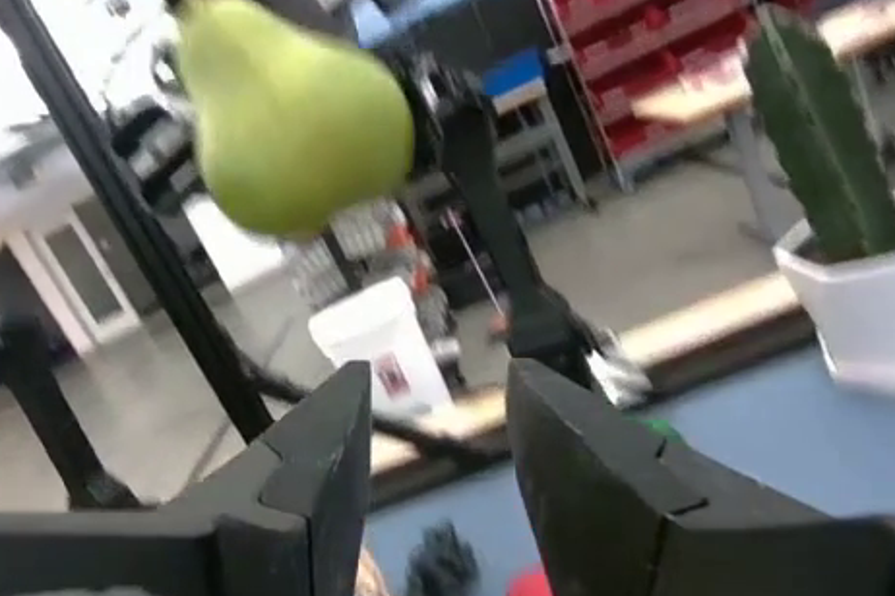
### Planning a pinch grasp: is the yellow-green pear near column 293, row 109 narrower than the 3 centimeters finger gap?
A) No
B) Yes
A

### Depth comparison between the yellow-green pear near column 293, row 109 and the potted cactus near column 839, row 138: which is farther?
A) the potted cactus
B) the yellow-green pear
A

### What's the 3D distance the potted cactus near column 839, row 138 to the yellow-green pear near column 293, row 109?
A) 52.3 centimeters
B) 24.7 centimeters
A

